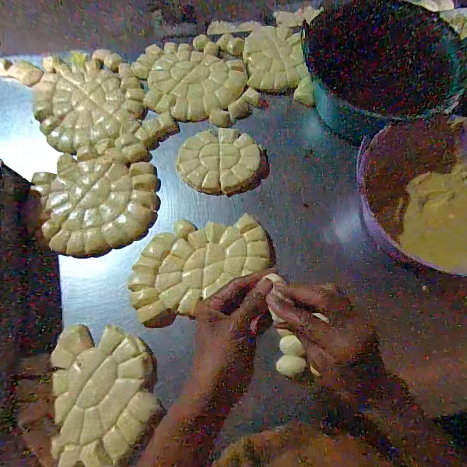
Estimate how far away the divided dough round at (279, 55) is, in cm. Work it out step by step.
Edges: (274, 26), (274, 92)
Actual span ~ 15.5 cm
Apparent span = 92 - 26 = 66 px
Focal length ~ 300 px
Depth = focal length * actual span / apparent span = 300 * 15.5 / 66 = 70.5 cm
